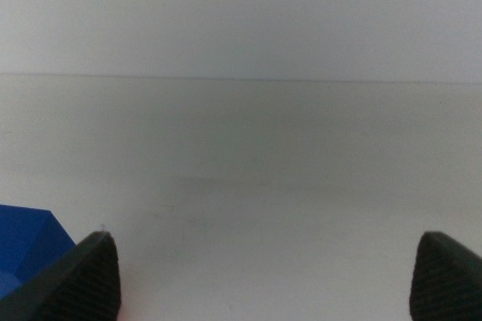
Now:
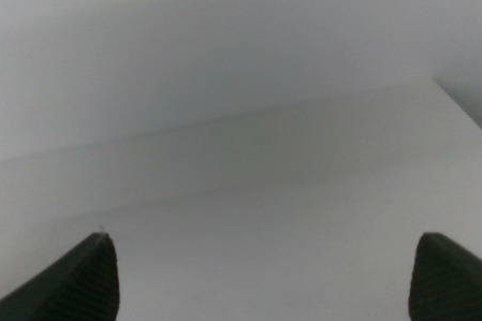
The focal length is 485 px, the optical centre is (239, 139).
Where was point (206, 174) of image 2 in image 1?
[337, 166]
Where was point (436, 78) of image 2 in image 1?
out of view
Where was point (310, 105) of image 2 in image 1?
[458, 93]
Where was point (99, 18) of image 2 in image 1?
out of view
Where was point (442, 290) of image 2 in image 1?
on the gripper
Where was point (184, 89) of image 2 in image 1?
[323, 50]
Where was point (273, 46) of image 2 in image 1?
[437, 26]
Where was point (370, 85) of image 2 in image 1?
out of view
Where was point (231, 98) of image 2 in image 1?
[371, 67]
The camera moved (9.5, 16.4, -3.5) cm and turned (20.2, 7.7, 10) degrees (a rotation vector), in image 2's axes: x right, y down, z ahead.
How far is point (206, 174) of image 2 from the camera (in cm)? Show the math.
In image 1: (337, 166)
Lens distortion: small
Corrected for the turn = (337, 166) rotated by (-20.2, -7.7, -10) degrees = (294, 332)
Disparity in y = 332 - 174 = 158 px
Pixels from centre = 332 - 139 = 193 px
Depth = (focal length * move down - pixels from centre * move ahead) / disparity = (485 * 16.4 - 193 * (-3.5)) / 158 = (7954 - (-675.5)) / 158 = 8629.5 / 158 = 54.6 cm
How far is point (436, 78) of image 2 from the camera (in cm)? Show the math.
In image 1: out of view, so can't triangulate
Depth by eye ~ 63.9 cm
